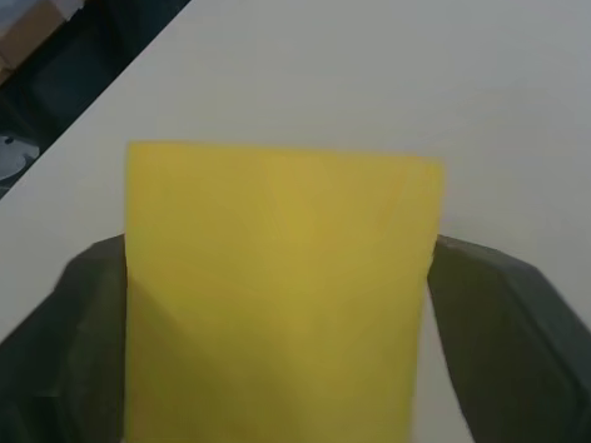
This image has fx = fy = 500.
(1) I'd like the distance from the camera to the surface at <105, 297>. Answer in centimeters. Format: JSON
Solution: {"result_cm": 7.2}
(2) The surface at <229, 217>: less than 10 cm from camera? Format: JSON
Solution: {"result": true}
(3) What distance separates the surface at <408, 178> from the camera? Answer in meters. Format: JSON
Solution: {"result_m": 0.087}
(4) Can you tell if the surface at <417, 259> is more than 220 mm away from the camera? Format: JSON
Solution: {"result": false}
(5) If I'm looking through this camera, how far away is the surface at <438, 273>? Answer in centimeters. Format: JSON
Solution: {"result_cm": 9.2}
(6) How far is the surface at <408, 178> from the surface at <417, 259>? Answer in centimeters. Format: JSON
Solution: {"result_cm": 1.4}
